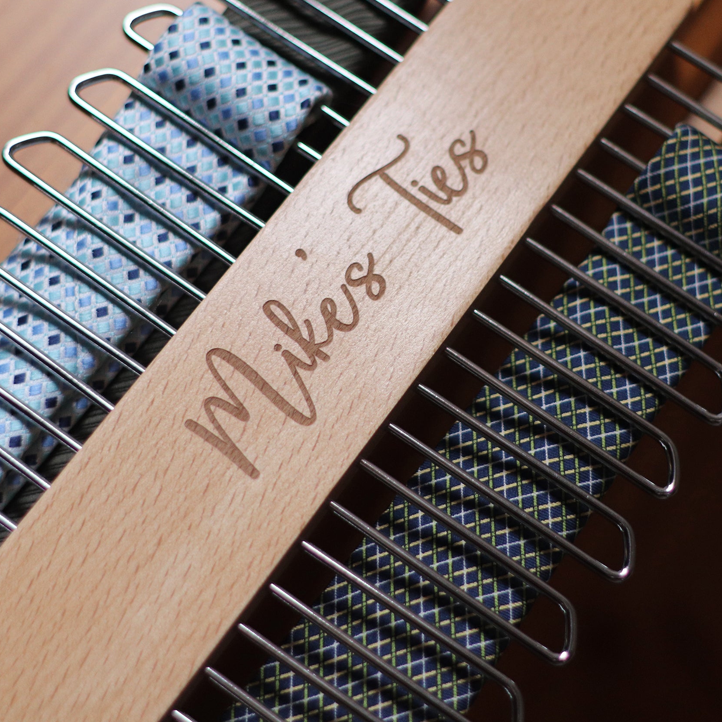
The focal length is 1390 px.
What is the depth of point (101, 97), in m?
0.431
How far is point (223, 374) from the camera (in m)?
0.344
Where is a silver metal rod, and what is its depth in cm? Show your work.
Pixel: (508, 505)
Edges: (389, 425), (621, 580)
Size in pixels = √((621 − 389)² + (580 − 425)²) = 279 px
Actual size ≈ 6.8 cm
Distance = focal length × actual size ÷ size in pixels = 1390 × 6.8 ÷ 279 = 33.9 cm
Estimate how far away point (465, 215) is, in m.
0.358
